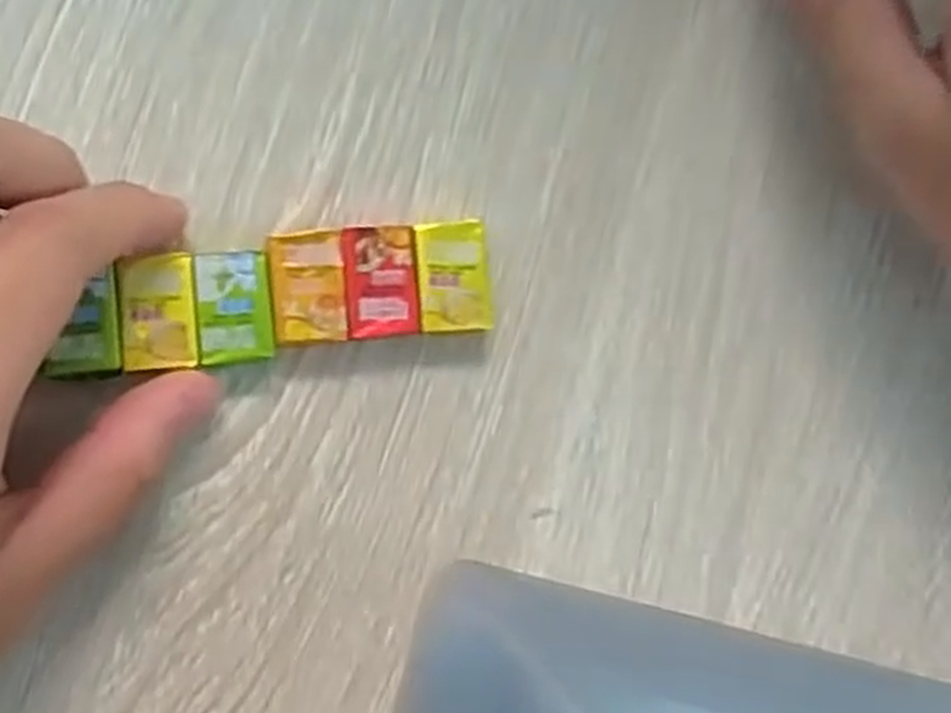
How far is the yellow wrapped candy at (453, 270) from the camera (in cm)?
23.8
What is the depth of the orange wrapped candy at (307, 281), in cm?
23.4
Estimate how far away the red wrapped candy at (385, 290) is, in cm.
23.6
